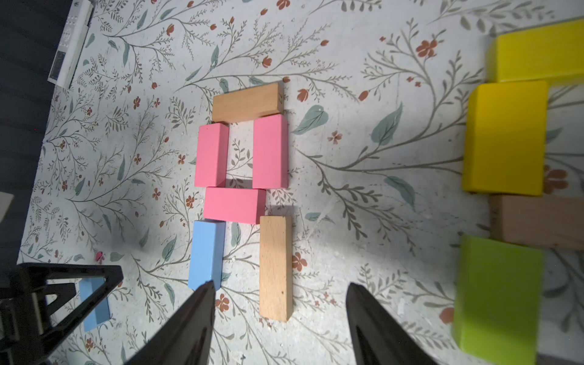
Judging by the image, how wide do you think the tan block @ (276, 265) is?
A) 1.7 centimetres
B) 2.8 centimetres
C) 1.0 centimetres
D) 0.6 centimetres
B)

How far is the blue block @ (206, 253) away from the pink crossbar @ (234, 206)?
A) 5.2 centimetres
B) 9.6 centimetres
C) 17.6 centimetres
A)

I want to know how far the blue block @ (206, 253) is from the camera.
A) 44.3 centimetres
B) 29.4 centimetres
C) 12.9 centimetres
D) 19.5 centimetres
D)

